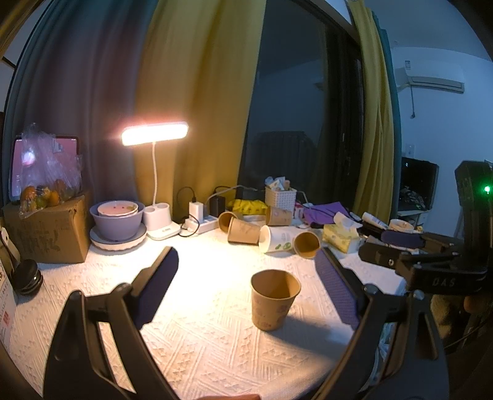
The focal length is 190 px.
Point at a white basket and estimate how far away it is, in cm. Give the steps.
Location: (281, 199)
Edge pixels: (265, 196), (295, 200)
Apparent size = √((295 − 265)² + (200 − 196)²) = 30 px
Actual size ≈ 12.1 cm
Depth = focal length × actual size / apparent size = 190 × 12.1 / 30 = 76.6 cm
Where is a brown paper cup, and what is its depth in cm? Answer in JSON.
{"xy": [274, 288], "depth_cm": 27.6}
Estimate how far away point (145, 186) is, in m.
0.508
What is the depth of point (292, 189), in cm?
73.1
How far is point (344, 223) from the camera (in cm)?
52.9
